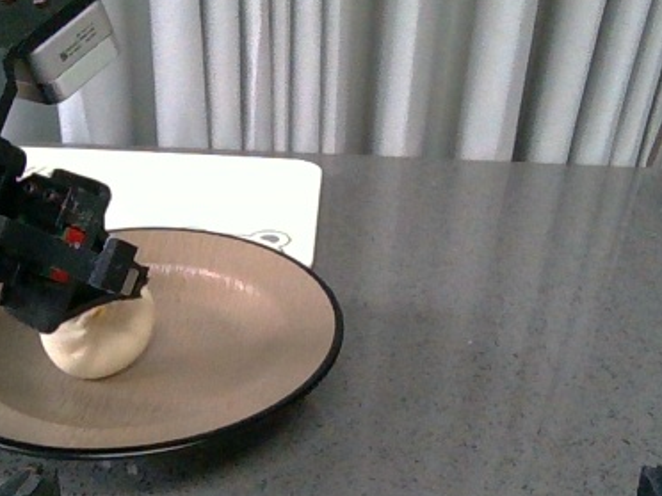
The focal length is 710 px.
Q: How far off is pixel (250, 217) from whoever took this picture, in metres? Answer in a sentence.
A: Pixel (250, 217) sits 0.624 m from the camera.
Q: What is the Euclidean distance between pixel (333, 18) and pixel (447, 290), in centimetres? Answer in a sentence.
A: Measured in 3D, the distance from pixel (333, 18) to pixel (447, 290) is 35.0 cm.
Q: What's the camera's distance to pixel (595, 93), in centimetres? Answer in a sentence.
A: Pixel (595, 93) is at a depth of 78.7 cm.
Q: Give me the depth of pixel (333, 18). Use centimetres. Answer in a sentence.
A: The distance from the camera to pixel (333, 18) is 74.0 cm.
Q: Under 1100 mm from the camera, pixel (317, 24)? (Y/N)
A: Y
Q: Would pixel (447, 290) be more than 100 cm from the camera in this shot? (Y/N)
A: N
